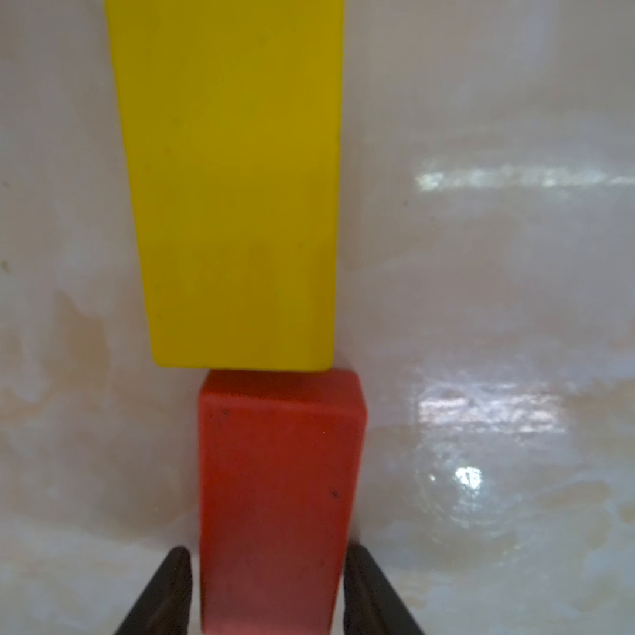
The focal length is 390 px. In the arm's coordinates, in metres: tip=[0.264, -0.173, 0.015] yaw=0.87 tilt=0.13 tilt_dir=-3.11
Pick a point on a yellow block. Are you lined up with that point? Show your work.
Yellow block: pixel (239, 180)
Spot straight below the gripper: (271, 565)
Error right in the image ≈ -0.004 m
Error up in the image ≈ 0.082 m
Image right, in the arm's axes = (cos(yaw), sin(yaw)) = (cos(0.87), sin(0.87)) = (0.645, 0.764)
Image up, in the arm's axes = (-sin(yaw), cos(yaw)) = (-0.764, 0.645)
Move = error right × image right + error up × image up = -0.004 × (0.645, 0.764) + 0.082 × (-0.764, 0.645) = (-0.065, 0.050) m
Goal = tip + move = (0.264, -0.173) + (-0.065, 0.050) = (0.199, -0.123) m
Length of the move = √((-0.065)² + 0.050²) = 0.082 m
Lined up (within 0.02 m)? 0.082 ≥ 0.02, so no
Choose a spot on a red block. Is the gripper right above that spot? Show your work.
Red block: pixel (279, 502)
Spot straight below the gripper: (271, 565)
Error right in the image ≈ 0.002 m
Error up in the image ≈ 0.026 m
Image right, in the arm's axes = (cos(yaw), sin(yaw)) = (cos(0.87), sin(0.87)) = (0.645, 0.764)
Image up, in the arm's axes = (-sin(yaw), cos(yaw)) = (-0.764, 0.645)
Move = error right × image right + error up × image up = 0.002 × (0.645, 0.764) + 0.026 × (-0.764, 0.645) = (-0.019, 0.018) m
Goal = tip + move = (0.264, -0.173) + (-0.019, 0.018) = (0.245, -0.155) m
Length of the move = √((-0.019)² + 0.018²) = 0.026 m
Lined up (within 0.02 m)? 0.026 ≥ 0.02, so no
